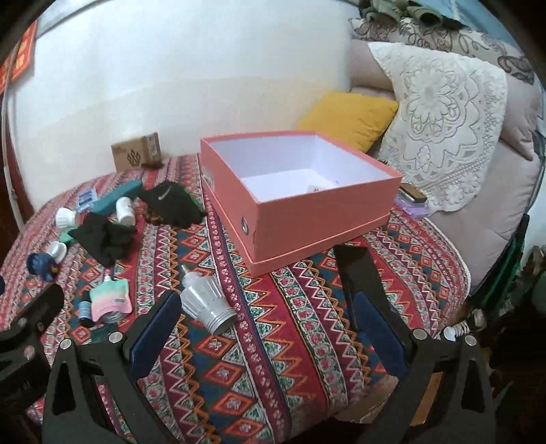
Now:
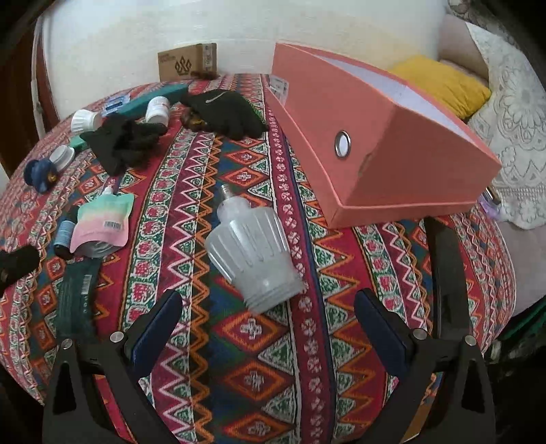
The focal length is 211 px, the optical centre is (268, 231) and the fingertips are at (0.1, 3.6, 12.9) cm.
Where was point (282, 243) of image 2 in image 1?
[218, 293]
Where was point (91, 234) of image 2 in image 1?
[107, 308]
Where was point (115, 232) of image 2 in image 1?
[122, 304]
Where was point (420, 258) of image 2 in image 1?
[329, 278]
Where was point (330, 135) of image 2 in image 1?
[239, 218]
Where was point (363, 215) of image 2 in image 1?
[272, 264]
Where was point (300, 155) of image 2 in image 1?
[229, 231]
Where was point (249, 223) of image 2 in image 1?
[198, 287]
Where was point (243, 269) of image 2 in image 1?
[200, 310]
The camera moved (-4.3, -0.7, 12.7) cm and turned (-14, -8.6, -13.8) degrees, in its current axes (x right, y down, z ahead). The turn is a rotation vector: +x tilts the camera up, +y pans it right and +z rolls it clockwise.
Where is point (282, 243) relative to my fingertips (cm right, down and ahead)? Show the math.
Match in image 1: (218, 293)
Lens distortion: too large to triangulate
Estimated depth ≈ 14.8 cm
Right of the camera = (x − centre x) × depth / focal length = (282 − 268) × 14.8 / 211 = 1.0 cm
Down from the camera = (y − centre y) × depth / focal length = (243 − 231) × 14.8 / 211 = 0.8 cm
From the fingertips = (right, down, depth) − fingertips = (1.0, 0.8, 14.8) − (0.1, 3.6, 12.9) = (0.9, -2.8, 1.9) cm
Between the fingers? no
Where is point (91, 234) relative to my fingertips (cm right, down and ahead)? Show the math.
Match in image 1: (107, 308)
Lens distortion: too large to triangulate
Estimated depth ≈ 14.8 cm
Right of the camera ≈ -16.9 cm
Down from the camera ≈ 0.3 cm
From the fingertips = (right, down, depth) − fingertips = (-16.9, 0.3, 14.8) − (0.1, 3.6, 12.9) = (-17.0, -3.3, 1.9) cm
Between the fingers? no
